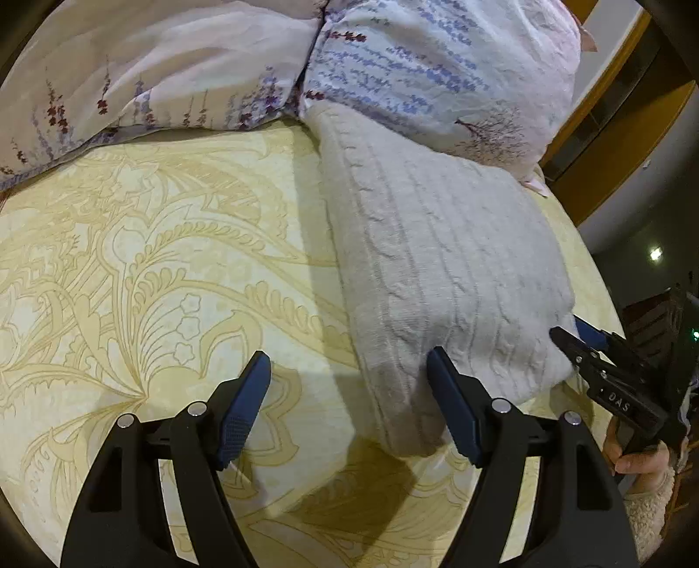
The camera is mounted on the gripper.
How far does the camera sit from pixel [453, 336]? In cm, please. 11.6 cm from the camera.
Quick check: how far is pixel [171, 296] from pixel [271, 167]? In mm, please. It comes to 121 mm.
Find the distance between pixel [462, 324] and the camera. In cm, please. I'd say 11.7 cm.
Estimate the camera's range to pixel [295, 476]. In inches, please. 3.8 in from the camera.
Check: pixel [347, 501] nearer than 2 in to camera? no
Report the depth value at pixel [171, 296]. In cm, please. Roughly 11.7 cm.
